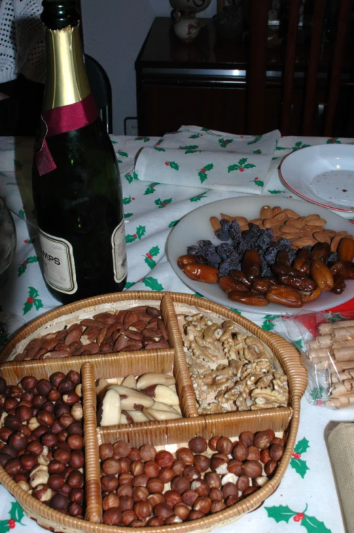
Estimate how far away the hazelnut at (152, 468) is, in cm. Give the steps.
Endpoints: (151, 460), (151, 478)
Actual size ~ 1.7 cm
Apparent size = 478 - 460 = 18 px
Focal length ~ 500 px
Distance from the camera = focal length * actual size / apparent size = 500 * 1.7 / 18 = 47.2 cm
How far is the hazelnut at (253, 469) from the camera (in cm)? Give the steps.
Endpoints: (242, 469), (262, 469)
Actual size ~ 1.9 cm
Apparent size = 262 - 242 = 20 px
Distance from the camera = focal length * actual size / apparent size = 500 * 1.9 / 20 = 47.5 cm
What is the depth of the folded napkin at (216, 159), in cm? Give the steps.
Endpoints: (137, 155), (271, 163)
Actual size ~ 26.3 cm
Apparent size = sqrt((271 - 137)**2 + (163 - 155)**2) = 134 px
Distance from the camera = focal length * actual size / apparent size = 500 * 26.3 / 134 = 98.1 cm
